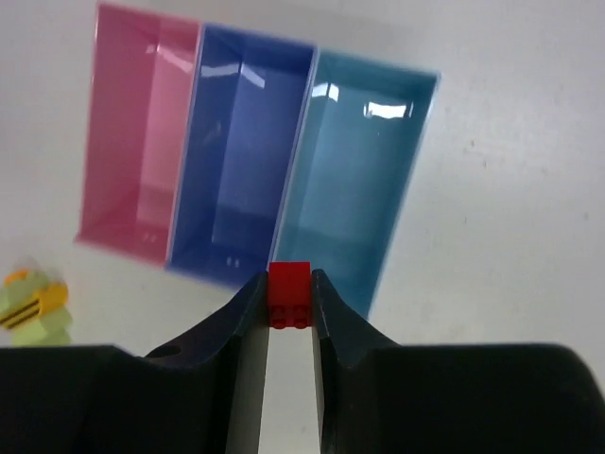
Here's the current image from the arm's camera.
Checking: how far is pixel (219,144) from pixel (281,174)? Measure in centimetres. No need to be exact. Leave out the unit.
5
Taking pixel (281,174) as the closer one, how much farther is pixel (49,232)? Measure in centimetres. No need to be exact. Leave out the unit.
5
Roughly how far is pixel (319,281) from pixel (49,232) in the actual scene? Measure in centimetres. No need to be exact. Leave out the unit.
35
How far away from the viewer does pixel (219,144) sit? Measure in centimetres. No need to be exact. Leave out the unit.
30
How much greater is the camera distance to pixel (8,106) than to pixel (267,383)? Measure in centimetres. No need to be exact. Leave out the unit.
26
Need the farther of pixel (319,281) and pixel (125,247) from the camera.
pixel (125,247)
